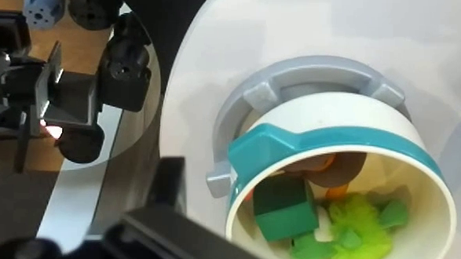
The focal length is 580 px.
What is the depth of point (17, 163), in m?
1.011
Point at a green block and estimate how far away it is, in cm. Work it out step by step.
Location: (281, 196)
Edges: (255, 212), (312, 200)
Span in pixels = √((312 - 255)² + (212 - 200)²) = 58 px
Physical span ≈ 3.5 cm
Depth = focal length · physical span / span in pixels = 580 · 3.5 / 58 = 35.0 cm
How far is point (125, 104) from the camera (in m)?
0.953
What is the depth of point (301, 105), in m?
0.316
